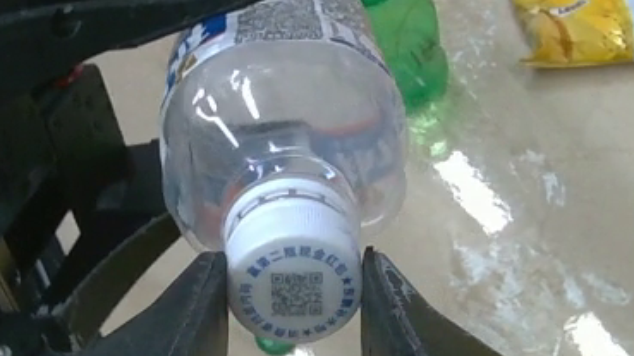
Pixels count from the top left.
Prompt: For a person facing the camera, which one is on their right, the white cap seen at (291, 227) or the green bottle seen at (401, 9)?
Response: the white cap

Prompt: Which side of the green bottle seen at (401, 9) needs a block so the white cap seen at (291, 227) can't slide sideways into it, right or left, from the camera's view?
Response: left

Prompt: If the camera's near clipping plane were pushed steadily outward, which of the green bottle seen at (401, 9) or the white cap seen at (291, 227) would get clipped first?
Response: the white cap

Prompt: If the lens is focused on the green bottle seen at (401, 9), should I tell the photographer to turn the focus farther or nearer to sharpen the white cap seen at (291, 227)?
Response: nearer

